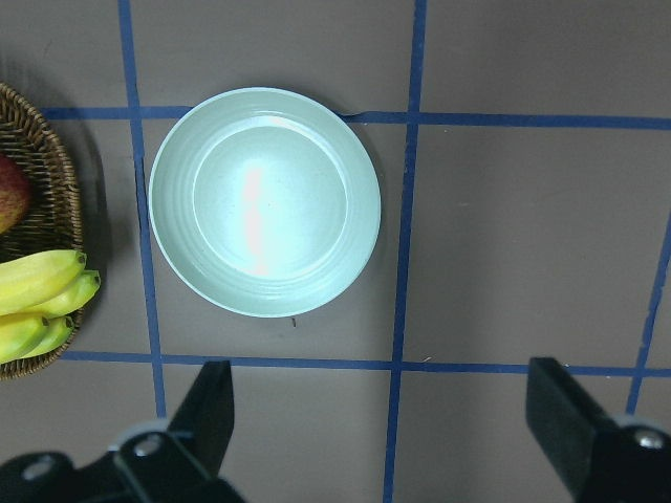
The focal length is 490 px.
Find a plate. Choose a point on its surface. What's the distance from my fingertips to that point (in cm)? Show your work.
Where the fingertips would meet: pixel (378, 369), depth ≈ 15.9 cm
Plate: pixel (264, 202), depth ≈ 43.3 cm
Forward = object depth − fingertip depth = 43.3 − 15.9 = 27.4 cm
Right of the fingertips ≈ -8.1 cm
Down from the fingertips ≈ -8.1 cm
Straight-line distance = √(forward² + right² + down²) = √(27.4² + (-8.1)² + (-8.1)²) = 29.7 cm
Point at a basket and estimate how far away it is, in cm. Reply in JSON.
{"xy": [56, 178], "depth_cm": 42.4}
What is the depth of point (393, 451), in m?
0.51
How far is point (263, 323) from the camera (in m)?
0.47
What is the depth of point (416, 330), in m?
0.47
